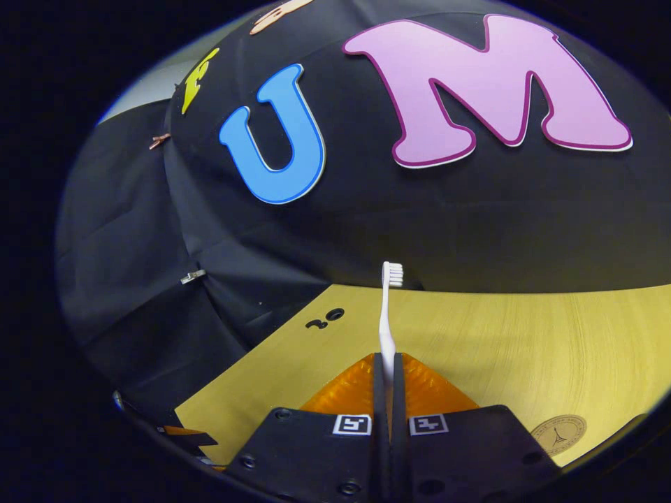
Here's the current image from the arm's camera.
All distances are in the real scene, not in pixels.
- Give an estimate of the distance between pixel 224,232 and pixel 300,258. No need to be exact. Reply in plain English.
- Straight-line distance, pixel 224,232 to pixel 300,258: 14 inches.
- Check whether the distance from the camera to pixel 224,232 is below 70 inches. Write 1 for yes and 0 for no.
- 1
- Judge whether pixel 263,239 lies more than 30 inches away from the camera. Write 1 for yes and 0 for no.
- 0
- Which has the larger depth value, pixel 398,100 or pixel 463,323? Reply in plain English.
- Of pixel 398,100 and pixel 463,323, the more remote from the camera is pixel 463,323.
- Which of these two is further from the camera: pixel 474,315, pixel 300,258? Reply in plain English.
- For pixel 474,315 versus pixel 300,258, the deeper object is pixel 300,258.
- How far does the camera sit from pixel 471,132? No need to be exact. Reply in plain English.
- The camera depth at pixel 471,132 is 8 inches.
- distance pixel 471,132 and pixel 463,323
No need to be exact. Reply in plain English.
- Pixel 463,323 lies at a distance from pixel 471,132 of about 14 inches.
